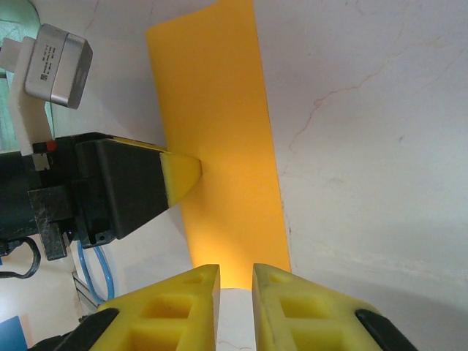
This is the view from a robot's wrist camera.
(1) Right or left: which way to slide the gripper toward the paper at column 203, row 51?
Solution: Left
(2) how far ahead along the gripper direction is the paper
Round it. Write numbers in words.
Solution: Fourteen centimetres
